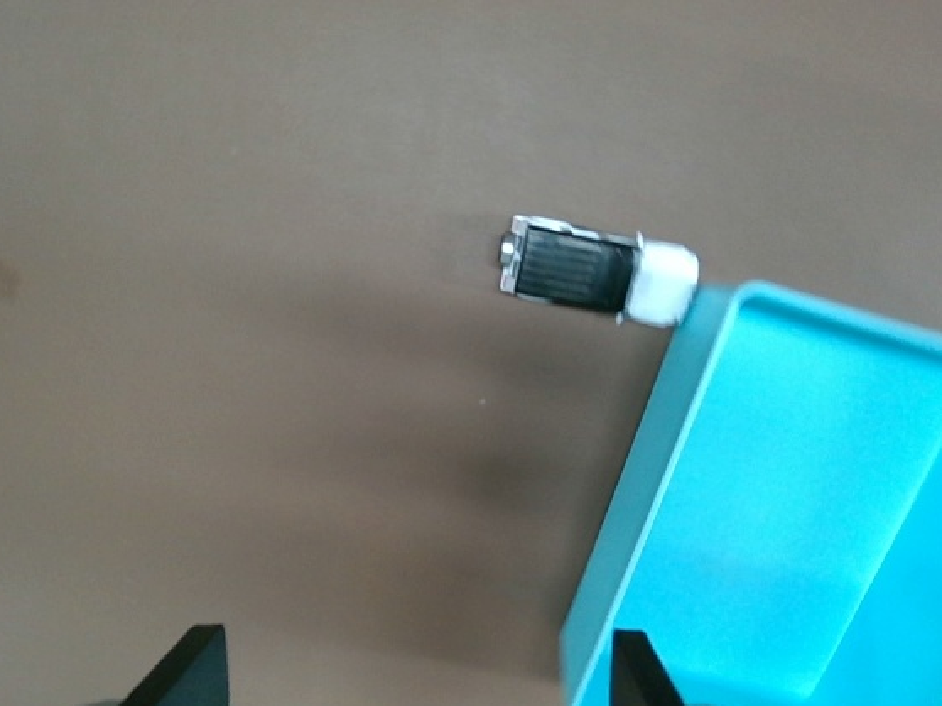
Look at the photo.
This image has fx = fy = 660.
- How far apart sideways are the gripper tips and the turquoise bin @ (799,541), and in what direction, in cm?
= right by 26.8
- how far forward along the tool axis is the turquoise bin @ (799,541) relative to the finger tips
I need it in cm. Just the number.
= 32.5
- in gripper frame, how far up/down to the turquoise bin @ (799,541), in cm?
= down by 8.1
